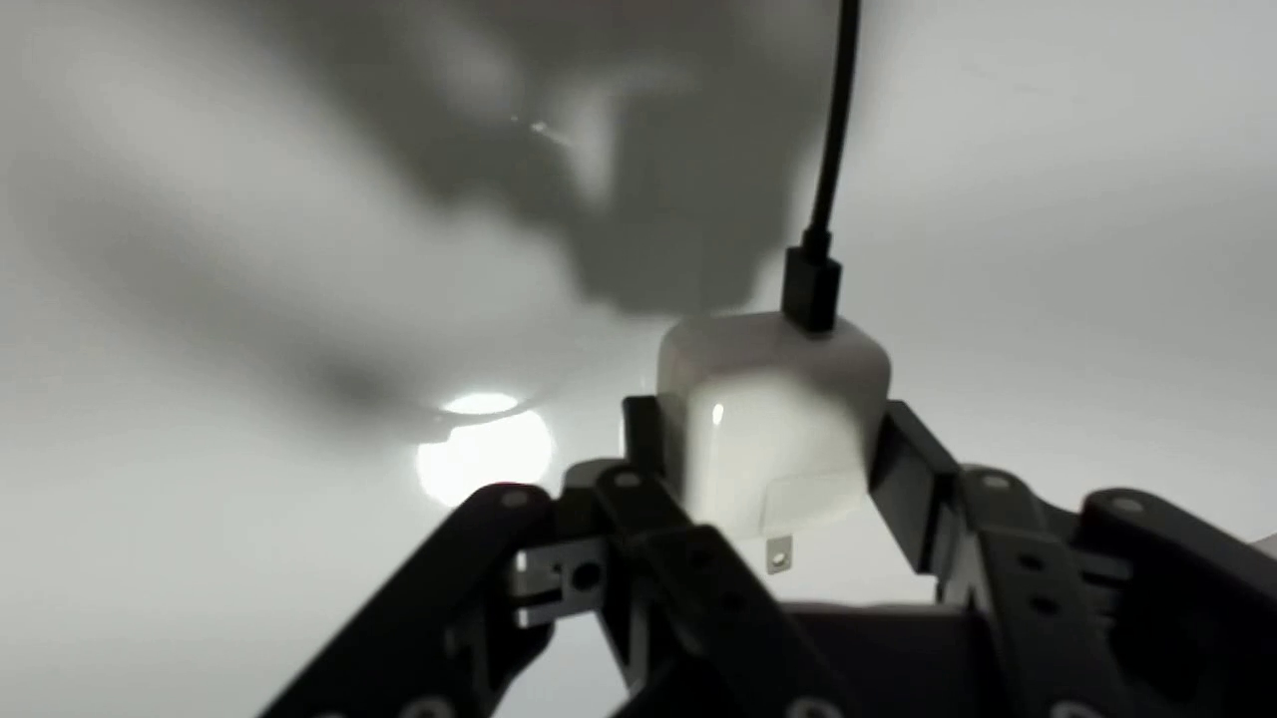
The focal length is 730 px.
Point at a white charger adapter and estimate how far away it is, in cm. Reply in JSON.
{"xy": [769, 390], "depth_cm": 14.1}
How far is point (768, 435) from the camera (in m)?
0.14
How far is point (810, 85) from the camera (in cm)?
19.6
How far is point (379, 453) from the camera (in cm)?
20.5
